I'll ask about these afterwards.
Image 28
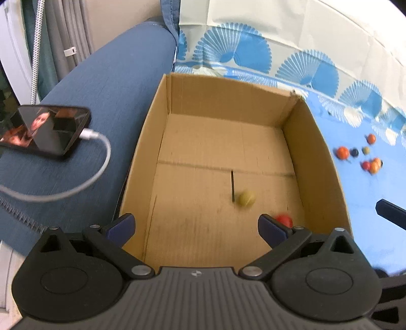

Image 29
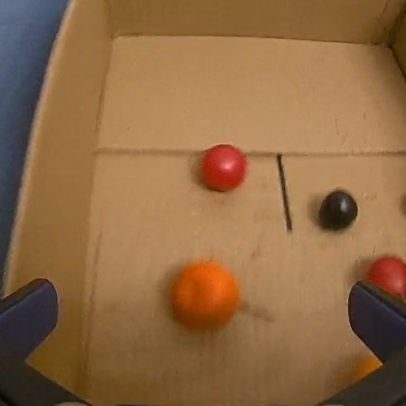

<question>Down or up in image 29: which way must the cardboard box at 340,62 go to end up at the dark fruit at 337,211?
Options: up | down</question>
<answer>down</answer>
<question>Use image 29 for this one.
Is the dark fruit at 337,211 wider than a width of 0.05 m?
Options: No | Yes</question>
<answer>No</answer>
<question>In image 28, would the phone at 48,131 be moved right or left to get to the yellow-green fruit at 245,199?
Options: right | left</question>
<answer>right</answer>
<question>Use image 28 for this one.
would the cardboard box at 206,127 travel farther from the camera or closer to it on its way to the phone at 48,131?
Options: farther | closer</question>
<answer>closer</answer>
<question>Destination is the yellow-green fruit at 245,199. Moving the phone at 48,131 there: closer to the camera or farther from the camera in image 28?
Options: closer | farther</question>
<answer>farther</answer>
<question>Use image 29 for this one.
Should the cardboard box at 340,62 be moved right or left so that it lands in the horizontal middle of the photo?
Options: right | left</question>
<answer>left</answer>
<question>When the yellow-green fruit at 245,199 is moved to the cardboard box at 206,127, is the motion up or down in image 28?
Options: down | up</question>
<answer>up</answer>
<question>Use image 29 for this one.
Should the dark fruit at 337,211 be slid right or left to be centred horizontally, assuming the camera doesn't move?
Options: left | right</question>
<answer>left</answer>
